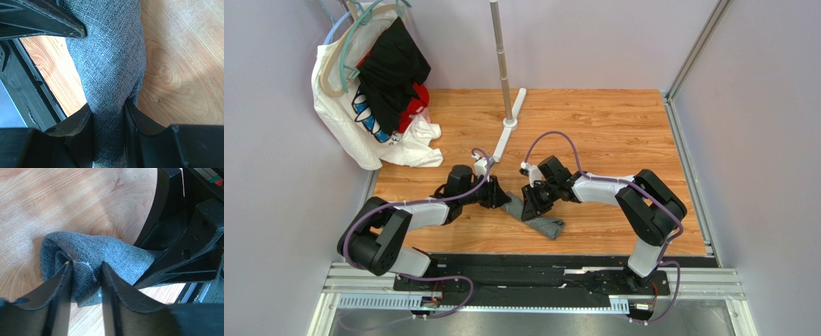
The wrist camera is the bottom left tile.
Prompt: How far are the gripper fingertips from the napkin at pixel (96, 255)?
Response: Around 1.4 cm, I'd say.

